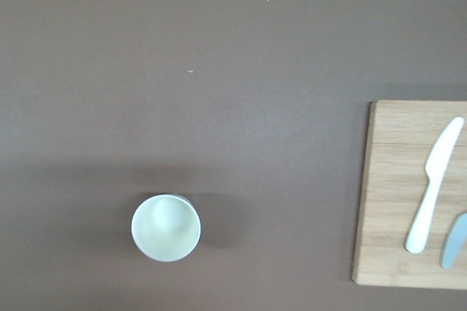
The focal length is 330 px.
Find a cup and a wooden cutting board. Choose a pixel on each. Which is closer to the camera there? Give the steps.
Cup: at (165, 227), depth ≈ 44.1 cm
Wooden cutting board: at (405, 128), depth ≈ 39.9 cm
Compare the depths: 39.9 < 44.1
Closer: wooden cutting board
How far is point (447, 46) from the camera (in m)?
0.392
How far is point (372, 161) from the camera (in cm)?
40.8
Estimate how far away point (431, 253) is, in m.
0.423
